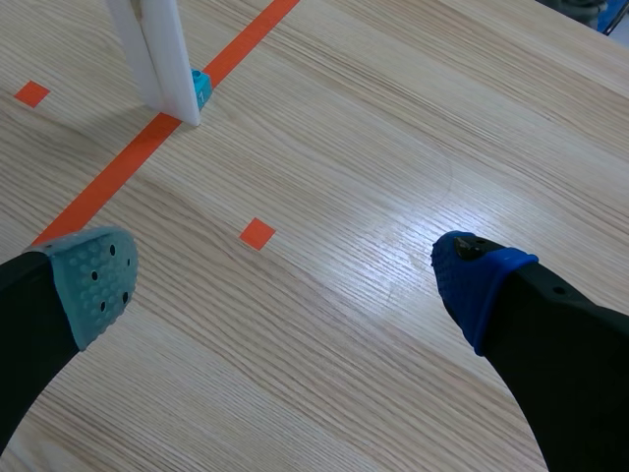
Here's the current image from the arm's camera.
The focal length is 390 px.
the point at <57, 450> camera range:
8.9 inches
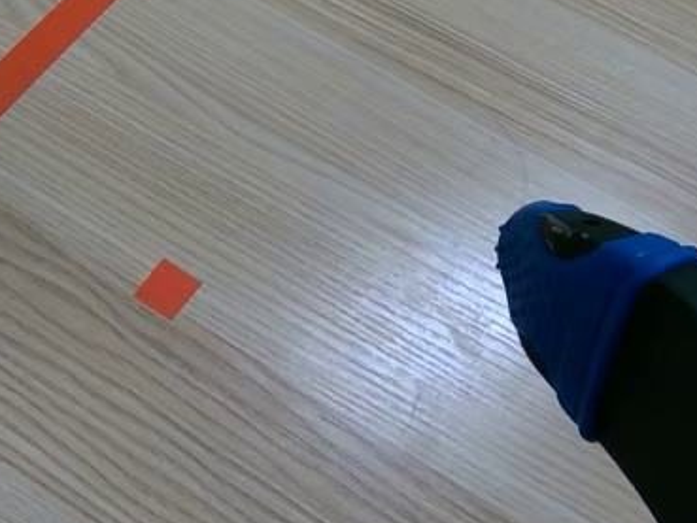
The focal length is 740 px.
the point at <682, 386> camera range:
3.3 inches
